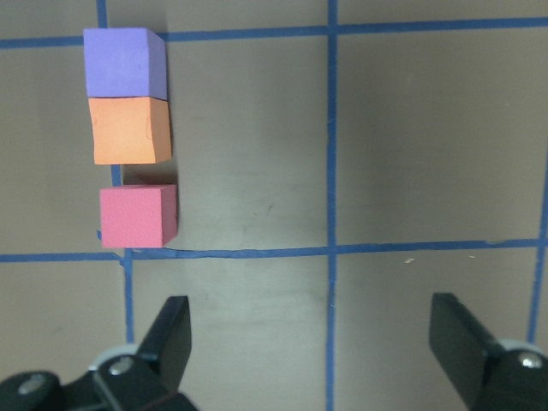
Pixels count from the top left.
- How far do I need to slide sideways to line up with the purple block seen at x=124, y=57? I need it in inches. Leave out the unit. Count right as positive.
= -6.2
- How far forward, along the gripper's axis, is the orange block seen at x=132, y=134 from the tips of the jaws? I need it in inches. Leave out the unit.
= 8.9
- Must the jaws be moved left so they line up with the orange block seen at x=132, y=134?
= yes
- Given the wrist camera frame, should the end effector be moved up or down to point directly at the purple block seen at x=124, y=57?
= up
- Do the fingers need to come up or go down in the wrist cam's view to aim at the orange block seen at x=132, y=134?
= up
